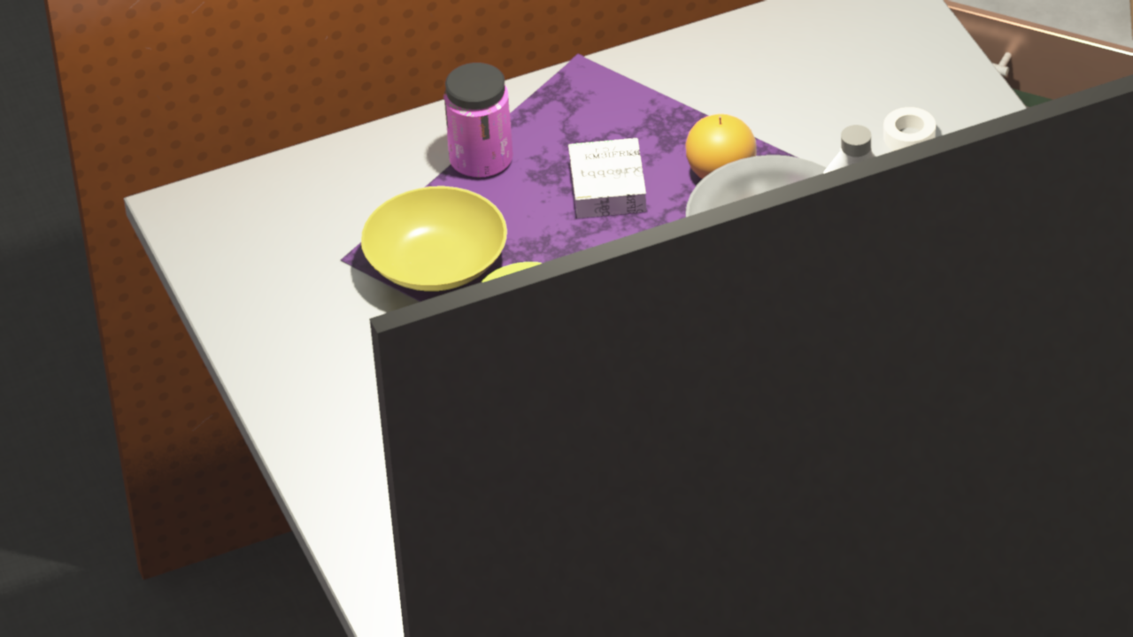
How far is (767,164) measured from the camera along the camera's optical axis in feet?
15.505

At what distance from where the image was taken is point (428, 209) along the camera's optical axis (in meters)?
4.737

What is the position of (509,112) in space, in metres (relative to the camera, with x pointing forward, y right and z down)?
(4.771, -0.061, -0.221)

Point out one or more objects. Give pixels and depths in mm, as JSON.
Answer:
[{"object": "bowl", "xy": [434, 237], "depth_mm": 4728}]

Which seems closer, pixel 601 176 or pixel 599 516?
pixel 599 516

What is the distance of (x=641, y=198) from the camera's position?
473.3cm

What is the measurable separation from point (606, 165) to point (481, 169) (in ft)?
0.450

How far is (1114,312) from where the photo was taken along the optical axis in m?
4.128

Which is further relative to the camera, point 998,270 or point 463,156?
point 463,156

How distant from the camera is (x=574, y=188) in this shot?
4738 mm

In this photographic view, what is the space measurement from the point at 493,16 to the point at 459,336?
133.7 centimetres

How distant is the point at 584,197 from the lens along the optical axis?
4726 millimetres

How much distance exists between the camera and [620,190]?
4.732 meters

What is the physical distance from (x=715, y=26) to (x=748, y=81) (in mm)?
103

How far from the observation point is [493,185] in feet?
15.717

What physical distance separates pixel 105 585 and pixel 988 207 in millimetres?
1811

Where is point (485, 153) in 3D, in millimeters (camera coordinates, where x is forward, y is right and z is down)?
(4770, -87, -177)

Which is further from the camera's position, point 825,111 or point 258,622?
point 258,622
